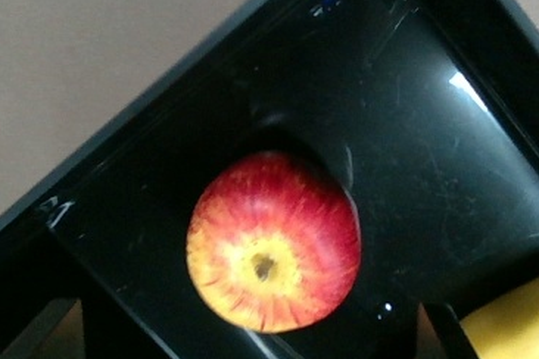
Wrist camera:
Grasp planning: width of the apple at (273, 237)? 0.070 m.
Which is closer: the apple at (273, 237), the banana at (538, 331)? The apple.
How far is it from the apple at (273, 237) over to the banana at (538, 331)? 0.135 m.
